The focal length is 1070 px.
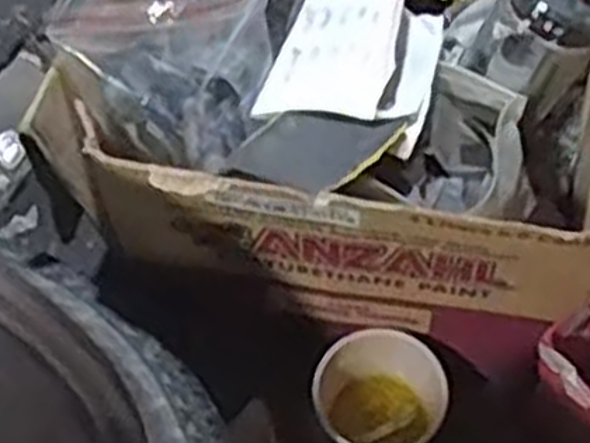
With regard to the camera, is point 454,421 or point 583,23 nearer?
point 583,23

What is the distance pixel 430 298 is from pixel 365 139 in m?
0.131

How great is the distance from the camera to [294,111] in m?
0.706

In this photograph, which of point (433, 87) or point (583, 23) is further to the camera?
point (433, 87)

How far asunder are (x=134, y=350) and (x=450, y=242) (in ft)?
0.724

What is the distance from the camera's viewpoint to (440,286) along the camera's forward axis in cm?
73.6

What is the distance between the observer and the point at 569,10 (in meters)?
0.696

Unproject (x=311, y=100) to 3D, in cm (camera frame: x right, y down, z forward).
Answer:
(1.1, -8.1, 71.3)

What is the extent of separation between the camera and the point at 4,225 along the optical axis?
3.009ft

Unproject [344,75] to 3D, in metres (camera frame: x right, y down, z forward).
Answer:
(0.034, -0.101, 0.734)

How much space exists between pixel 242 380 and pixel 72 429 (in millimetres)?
305

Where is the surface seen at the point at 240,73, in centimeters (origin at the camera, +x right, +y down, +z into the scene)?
(-3.8, -10.4, 75.1)

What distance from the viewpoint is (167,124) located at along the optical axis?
28.00 inches

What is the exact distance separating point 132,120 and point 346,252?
16.6cm

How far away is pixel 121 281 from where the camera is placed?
0.833 metres

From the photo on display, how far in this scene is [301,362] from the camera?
0.854m

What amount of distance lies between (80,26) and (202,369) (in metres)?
0.291

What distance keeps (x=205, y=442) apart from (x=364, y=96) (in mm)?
246

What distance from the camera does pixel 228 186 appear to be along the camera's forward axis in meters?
0.647

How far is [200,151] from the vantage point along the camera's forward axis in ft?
2.372
